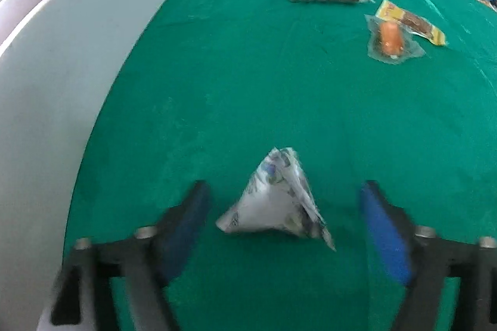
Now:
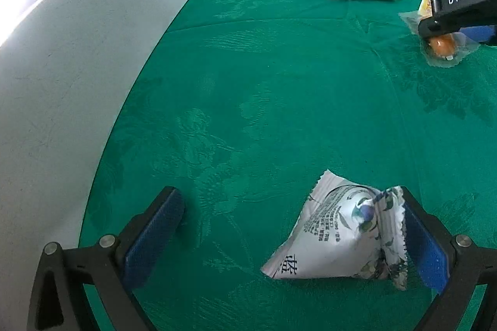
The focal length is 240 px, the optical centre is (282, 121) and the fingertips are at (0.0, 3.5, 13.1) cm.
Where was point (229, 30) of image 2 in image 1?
[199, 29]
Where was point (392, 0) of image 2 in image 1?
[352, 4]
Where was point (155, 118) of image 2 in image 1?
[134, 106]
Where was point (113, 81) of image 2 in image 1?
[99, 74]
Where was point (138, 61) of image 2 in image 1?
[121, 56]
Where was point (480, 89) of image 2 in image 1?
[421, 84]
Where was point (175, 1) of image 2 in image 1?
[154, 1]
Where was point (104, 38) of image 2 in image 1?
[92, 37]
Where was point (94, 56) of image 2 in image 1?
[84, 52]
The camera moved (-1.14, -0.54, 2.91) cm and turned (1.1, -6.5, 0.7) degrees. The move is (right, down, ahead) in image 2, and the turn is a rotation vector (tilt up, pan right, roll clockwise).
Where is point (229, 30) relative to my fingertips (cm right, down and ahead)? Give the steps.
Match in image 1: (199, 29)
Lens distortion: too large to triangulate
Estimated depth ~ 19.6 cm
Right of the camera ~ -4.7 cm
Down from the camera ~ -8.0 cm
From the fingertips = (right, down, depth) - fingertips = (-4.7, -8.0, 19.6) - (0.0, 3.5, 13.1) = (-4.7, -11.5, 6.5) cm
Is that point where the fingertips would close? no
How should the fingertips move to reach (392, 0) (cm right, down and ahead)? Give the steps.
Match in image 1: (352, 4)
Lens distortion: too large to triangulate
Estimated depth ~ 23.8 cm
Right of the camera ~ 13.0 cm
Down from the camera ~ -14.4 cm
From the fingertips = (right, down, depth) - fingertips = (13.0, -14.4, 23.8) - (0.0, 3.5, 13.1) = (13.0, -17.9, 10.7) cm
Is that point where the fingertips would close? no
